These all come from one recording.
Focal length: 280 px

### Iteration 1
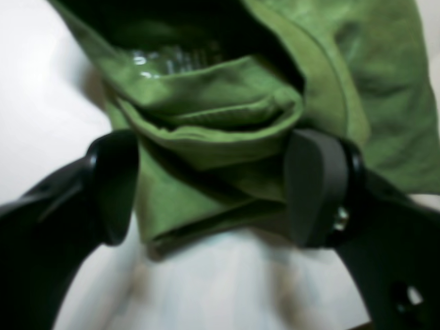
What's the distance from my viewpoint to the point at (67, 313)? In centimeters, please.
13.2 centimetres
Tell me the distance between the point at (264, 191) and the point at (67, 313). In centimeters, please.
11.3 centimetres

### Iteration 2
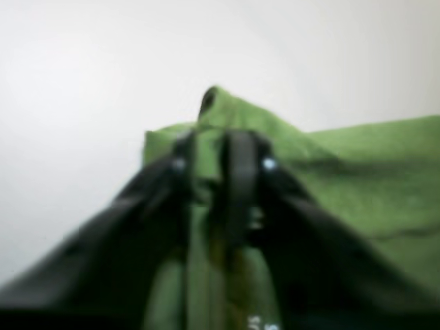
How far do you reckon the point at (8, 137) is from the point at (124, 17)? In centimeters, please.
8.3 centimetres
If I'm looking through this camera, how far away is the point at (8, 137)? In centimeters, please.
11.4 centimetres
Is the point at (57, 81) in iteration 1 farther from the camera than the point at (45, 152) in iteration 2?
yep
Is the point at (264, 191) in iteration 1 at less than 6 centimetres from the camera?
nope
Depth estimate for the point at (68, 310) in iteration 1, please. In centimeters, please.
13.3 centimetres
